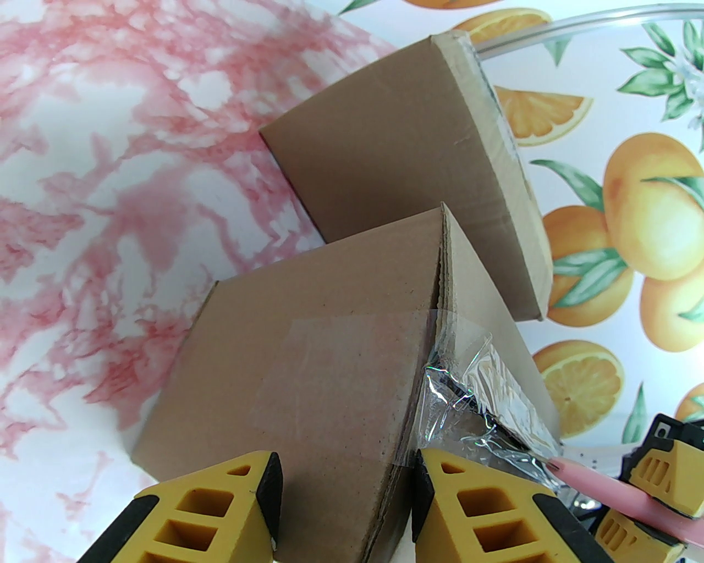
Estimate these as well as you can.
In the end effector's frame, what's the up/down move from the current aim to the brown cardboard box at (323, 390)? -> Up by 0.3 cm.
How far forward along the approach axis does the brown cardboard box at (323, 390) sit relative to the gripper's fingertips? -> About 2.3 cm.
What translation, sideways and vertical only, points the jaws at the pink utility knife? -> Right by 11.4 cm / down by 3.6 cm.
